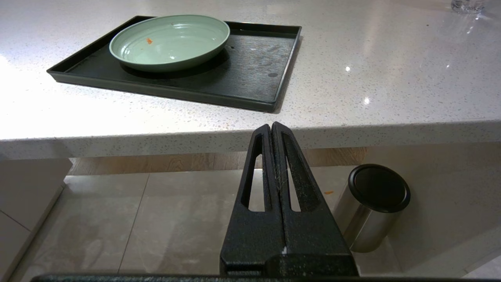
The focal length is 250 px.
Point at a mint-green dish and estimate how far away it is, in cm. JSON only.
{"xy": [167, 43], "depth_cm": 45.3}
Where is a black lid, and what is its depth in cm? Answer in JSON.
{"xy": [378, 186], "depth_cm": 87.6}
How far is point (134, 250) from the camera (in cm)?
103.7
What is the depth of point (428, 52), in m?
0.41
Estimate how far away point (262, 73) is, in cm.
37.2
